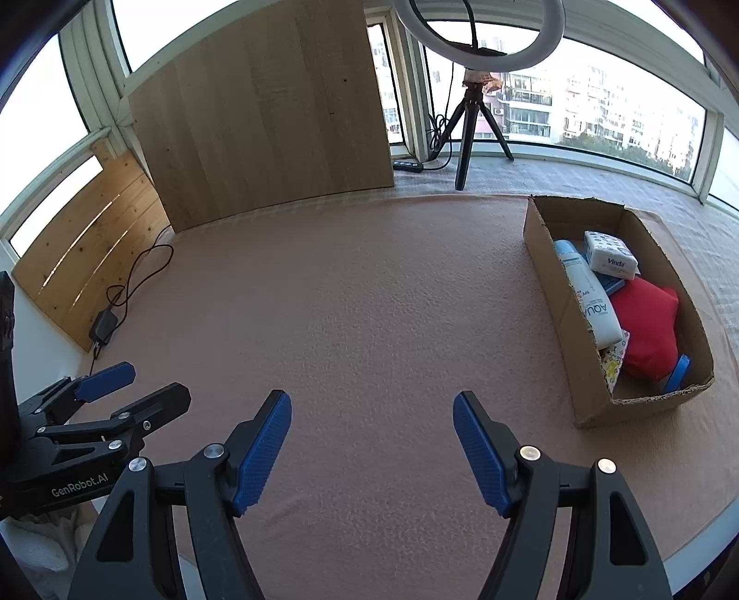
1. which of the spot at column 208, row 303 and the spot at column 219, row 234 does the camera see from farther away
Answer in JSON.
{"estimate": "spot at column 219, row 234"}
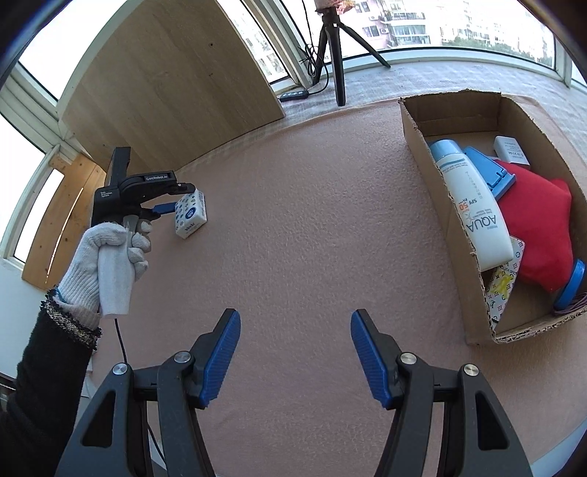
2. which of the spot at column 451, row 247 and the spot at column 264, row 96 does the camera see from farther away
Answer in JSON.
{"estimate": "spot at column 264, row 96"}
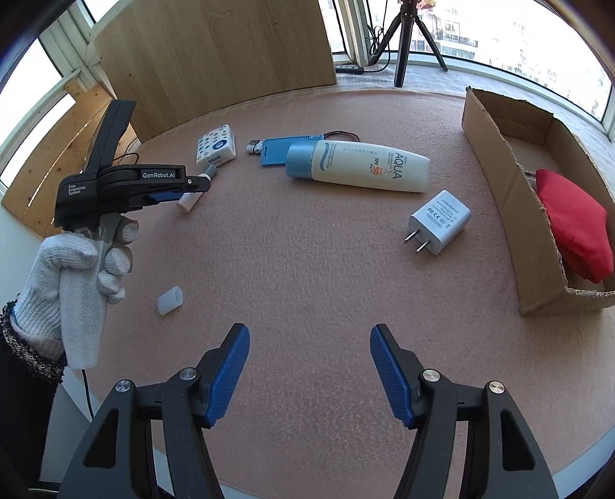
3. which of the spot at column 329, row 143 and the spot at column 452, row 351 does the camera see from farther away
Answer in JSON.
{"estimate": "spot at column 329, row 143"}
